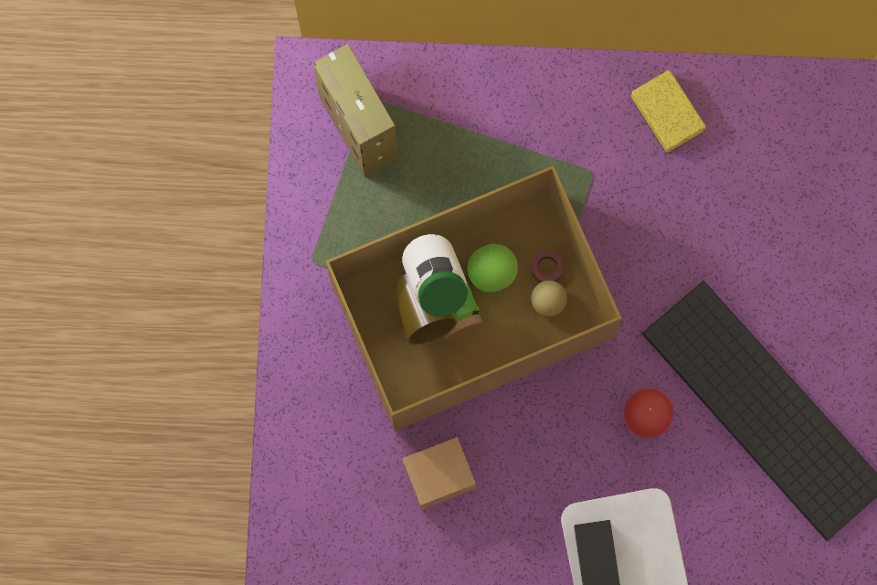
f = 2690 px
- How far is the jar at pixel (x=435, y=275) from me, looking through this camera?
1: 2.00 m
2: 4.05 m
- 2
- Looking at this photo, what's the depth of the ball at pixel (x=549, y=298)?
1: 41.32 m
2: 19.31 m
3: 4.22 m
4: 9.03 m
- 3
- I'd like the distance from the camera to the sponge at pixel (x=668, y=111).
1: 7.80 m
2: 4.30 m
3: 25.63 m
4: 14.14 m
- 2
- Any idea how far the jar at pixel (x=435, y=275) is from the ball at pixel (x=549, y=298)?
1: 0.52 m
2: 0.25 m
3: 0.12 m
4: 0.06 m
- 2
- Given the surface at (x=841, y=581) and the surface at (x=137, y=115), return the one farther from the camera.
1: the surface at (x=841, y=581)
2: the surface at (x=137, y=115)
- 2
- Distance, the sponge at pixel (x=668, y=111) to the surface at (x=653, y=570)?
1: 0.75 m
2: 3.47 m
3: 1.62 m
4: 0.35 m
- 1
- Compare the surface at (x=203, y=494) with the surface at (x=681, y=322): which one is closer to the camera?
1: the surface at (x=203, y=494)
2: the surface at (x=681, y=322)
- 2
